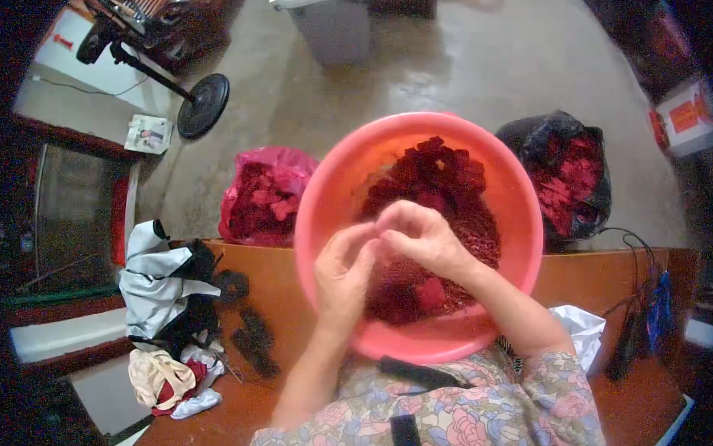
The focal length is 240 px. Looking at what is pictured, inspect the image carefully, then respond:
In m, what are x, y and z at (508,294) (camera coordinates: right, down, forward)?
(0.178, 0.085, 0.236)

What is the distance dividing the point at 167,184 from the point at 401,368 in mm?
1418

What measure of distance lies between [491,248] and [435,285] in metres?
0.116

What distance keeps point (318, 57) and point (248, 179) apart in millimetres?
661

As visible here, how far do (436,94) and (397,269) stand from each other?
28.93 inches

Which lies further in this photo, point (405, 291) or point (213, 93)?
point (213, 93)

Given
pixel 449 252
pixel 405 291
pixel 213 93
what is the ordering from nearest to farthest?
1. pixel 449 252
2. pixel 405 291
3. pixel 213 93

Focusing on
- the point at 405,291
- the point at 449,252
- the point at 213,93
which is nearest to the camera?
the point at 449,252

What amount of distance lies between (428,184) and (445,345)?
262 mm

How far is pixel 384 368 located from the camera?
285 mm

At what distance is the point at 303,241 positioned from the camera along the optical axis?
12.18 inches

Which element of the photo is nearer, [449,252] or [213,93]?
[449,252]

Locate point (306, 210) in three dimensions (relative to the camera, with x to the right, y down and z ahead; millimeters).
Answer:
(-65, -16, 309)

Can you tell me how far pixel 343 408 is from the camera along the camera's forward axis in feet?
0.731

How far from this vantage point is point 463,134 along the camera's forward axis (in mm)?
316

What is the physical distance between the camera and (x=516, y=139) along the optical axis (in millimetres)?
621

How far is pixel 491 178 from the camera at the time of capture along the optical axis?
0.344 metres

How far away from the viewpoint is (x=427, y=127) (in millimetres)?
316

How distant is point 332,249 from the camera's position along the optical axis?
261mm

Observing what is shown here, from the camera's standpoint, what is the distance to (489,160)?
32.9 cm

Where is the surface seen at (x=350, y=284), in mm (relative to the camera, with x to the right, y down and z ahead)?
(-7, 66, 256)

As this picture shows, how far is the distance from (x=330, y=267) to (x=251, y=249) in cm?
43.6
